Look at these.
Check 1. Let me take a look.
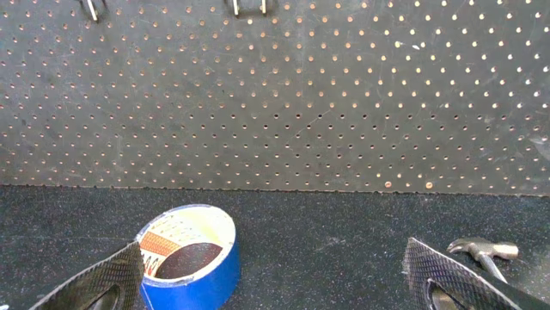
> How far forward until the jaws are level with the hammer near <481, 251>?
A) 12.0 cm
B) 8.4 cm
A)
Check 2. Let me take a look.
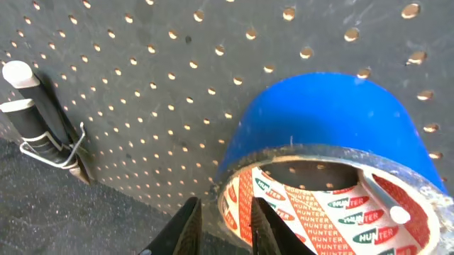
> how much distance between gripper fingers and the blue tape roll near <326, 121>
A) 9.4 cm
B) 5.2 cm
B)
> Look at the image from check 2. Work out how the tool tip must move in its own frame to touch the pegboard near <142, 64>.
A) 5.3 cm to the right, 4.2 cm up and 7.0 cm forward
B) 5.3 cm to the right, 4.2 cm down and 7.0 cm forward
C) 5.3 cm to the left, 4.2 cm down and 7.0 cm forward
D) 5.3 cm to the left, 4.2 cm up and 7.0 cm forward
D)
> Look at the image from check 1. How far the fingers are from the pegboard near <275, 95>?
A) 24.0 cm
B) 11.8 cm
A)
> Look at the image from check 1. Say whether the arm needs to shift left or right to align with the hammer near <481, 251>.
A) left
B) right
B)
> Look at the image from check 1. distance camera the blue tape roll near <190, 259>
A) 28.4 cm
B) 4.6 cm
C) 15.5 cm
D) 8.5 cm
A)
